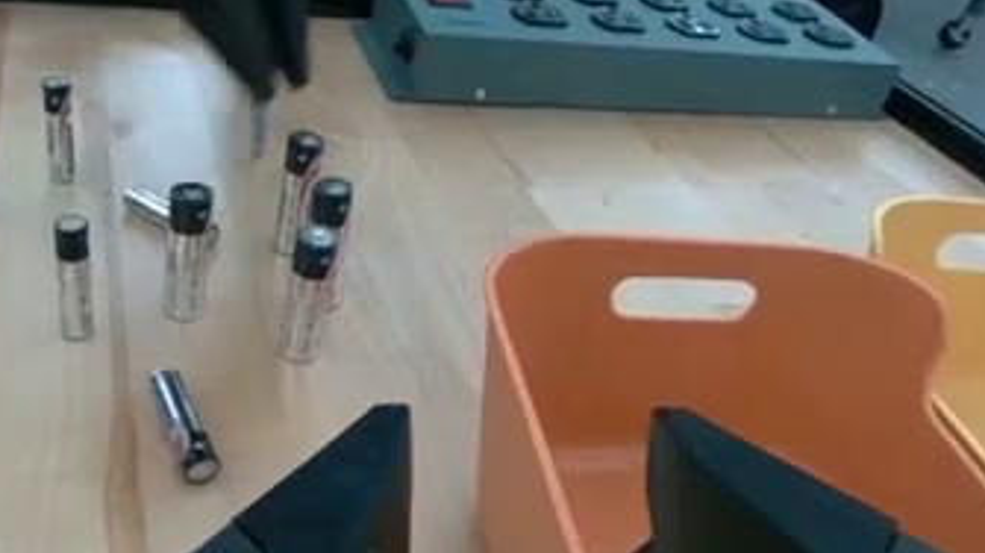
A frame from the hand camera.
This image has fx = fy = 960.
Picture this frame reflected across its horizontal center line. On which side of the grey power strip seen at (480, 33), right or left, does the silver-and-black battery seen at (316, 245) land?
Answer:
left
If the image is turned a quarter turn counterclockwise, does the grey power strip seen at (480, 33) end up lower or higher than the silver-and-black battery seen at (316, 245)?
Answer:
higher
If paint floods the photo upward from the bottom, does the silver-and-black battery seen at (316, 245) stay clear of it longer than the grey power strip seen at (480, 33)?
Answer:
no
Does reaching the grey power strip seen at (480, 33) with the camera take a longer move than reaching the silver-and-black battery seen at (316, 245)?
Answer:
yes
